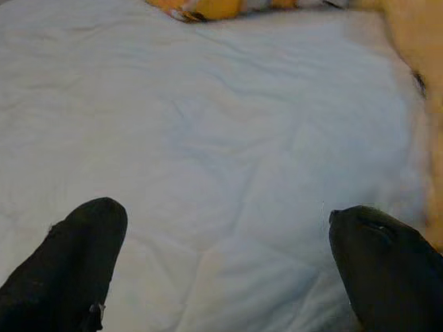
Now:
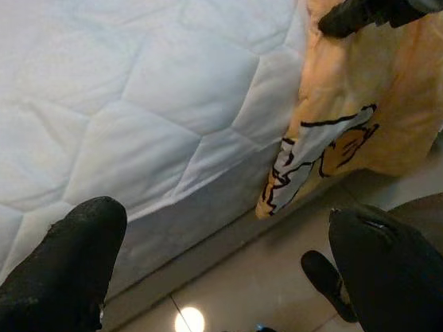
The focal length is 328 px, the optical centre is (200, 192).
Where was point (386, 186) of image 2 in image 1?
out of view
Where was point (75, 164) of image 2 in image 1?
[188, 303]
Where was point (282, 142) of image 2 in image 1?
hidden
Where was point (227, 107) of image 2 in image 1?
hidden
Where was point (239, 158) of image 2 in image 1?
hidden
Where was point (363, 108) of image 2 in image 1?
out of view
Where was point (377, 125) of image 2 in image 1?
out of view
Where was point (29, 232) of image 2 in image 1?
out of view
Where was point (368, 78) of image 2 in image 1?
out of view
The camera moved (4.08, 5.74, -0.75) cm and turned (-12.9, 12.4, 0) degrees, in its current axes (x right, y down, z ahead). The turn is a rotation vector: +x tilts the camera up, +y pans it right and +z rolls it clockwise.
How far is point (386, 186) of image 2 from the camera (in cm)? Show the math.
Match in image 1: out of view, so can't triangulate
Depth ≈ 87.8 cm
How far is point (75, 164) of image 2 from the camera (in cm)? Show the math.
Match in image 1: (188, 303)
Lens distortion: small
With the camera's turn undone = (188, 303) rotated by (12.9, -12.4, 0) degrees = (117, 227)
Disparity in y = 227 - 164 = 63 px
Pixels from centre = 227 - 192 = 35 px
Depth = (focal length · move down - pixels from centre · move ahead) / disparity = (328 · 5.74 - 35 · (-0.75)) / 63 = (1882.72 - (-26.25)) / 63 = 1908.97 / 63 = 30.3 cm
